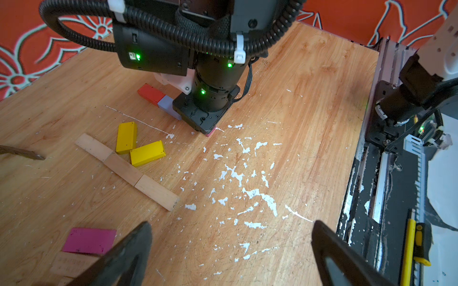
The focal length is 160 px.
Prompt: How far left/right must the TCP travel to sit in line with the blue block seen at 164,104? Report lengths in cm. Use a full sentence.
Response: Taken left-right from the claw, the blue block seen at 164,104 is located 14.8 cm to the left.

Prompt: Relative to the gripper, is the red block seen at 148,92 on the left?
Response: yes

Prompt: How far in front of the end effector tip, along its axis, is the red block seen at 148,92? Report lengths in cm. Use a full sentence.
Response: The approach-axis offset between the TCP and the red block seen at 148,92 is 30.9 cm.

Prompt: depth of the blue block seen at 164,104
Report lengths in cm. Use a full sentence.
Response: The scene depth at the blue block seen at 164,104 is 35.4 cm.

